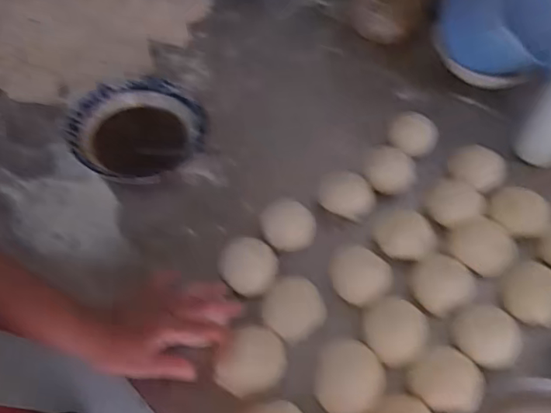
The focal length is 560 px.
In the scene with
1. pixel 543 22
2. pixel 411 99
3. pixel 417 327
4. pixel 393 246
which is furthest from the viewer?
pixel 411 99

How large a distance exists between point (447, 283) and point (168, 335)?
1.066 ft

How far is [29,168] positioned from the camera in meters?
0.720

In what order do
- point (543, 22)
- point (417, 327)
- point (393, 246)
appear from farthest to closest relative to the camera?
point (543, 22), point (393, 246), point (417, 327)

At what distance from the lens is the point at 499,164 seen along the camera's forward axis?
0.750 metres

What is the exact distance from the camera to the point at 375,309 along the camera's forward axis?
0.626m

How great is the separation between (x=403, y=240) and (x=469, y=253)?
81 millimetres

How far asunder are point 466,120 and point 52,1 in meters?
0.653

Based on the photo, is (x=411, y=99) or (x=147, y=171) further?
(x=411, y=99)

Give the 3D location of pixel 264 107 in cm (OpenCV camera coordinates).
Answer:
(-1.7, -14.7, 82.4)

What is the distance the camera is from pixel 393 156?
73.4 centimetres

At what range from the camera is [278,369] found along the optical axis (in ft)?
1.907

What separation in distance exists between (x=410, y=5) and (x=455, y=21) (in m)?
0.080

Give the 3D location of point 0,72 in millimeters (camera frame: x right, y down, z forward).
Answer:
(-390, -190, 787)

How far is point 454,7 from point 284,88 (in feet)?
0.926

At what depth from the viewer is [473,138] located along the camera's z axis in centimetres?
84.9

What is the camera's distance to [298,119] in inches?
31.81

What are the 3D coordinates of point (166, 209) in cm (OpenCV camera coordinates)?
(-13.8, 0.4, 70.3)

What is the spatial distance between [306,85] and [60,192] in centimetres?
40.2

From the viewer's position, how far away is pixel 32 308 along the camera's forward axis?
49.6 centimetres

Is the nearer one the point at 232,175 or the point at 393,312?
the point at 393,312

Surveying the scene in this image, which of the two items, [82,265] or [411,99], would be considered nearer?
[82,265]

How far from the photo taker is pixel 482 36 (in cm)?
81.3
